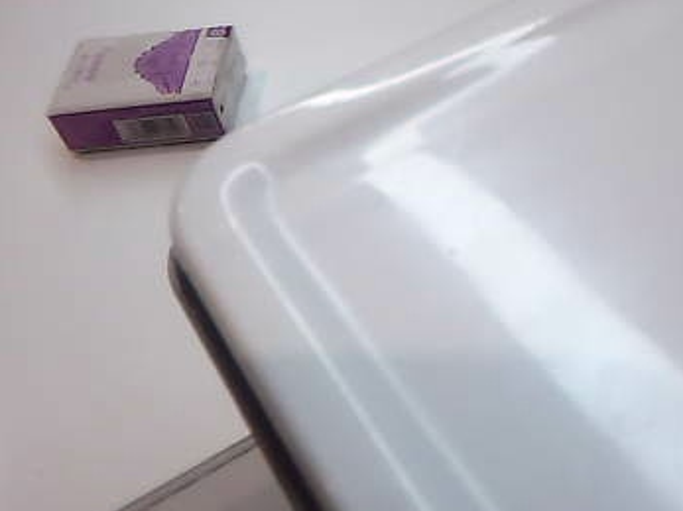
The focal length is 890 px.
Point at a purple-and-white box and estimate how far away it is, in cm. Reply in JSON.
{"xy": [166, 87], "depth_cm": 38.7}
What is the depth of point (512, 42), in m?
0.147
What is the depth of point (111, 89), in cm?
39.3
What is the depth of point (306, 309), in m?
0.113
